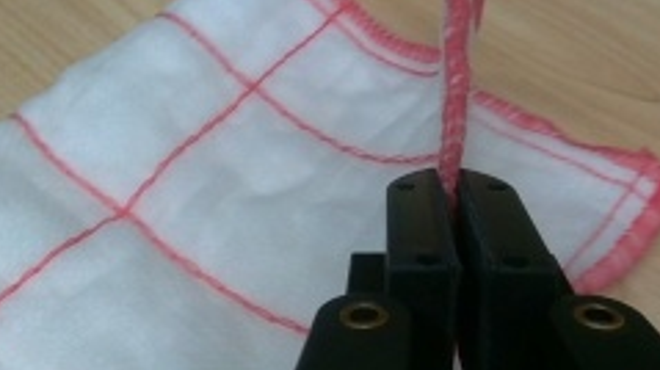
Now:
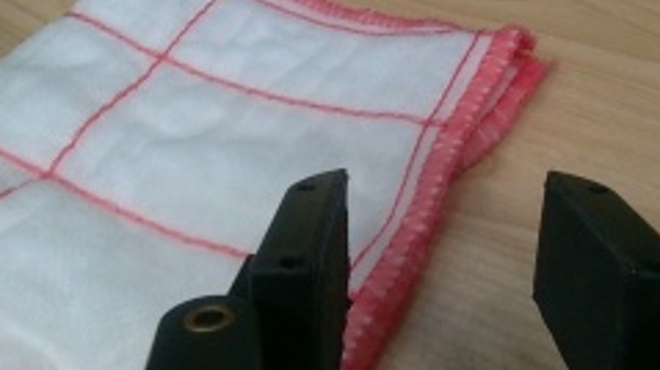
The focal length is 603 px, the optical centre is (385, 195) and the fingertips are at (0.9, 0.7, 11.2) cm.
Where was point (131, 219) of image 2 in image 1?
[213, 286]
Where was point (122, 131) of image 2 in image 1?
[208, 173]
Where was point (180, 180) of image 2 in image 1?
[267, 245]
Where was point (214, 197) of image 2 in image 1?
[300, 269]
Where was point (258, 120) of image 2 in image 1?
[349, 182]
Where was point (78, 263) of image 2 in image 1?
[161, 336]
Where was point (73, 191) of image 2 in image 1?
[151, 240]
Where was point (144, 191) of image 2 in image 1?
[228, 254]
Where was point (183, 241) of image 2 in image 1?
[269, 320]
